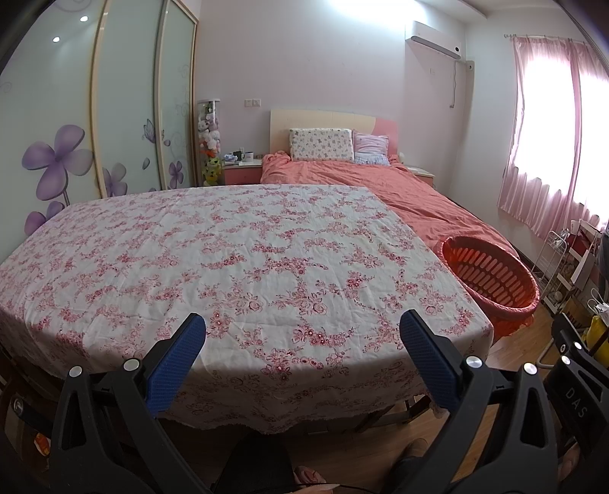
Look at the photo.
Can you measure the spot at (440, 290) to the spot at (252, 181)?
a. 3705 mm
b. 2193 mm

b

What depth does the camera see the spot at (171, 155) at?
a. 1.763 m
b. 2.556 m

a

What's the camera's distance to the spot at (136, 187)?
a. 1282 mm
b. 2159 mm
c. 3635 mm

a

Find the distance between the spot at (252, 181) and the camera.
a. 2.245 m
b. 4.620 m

a

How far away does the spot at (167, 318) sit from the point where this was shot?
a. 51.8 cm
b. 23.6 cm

b

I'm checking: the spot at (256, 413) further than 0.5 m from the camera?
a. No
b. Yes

a

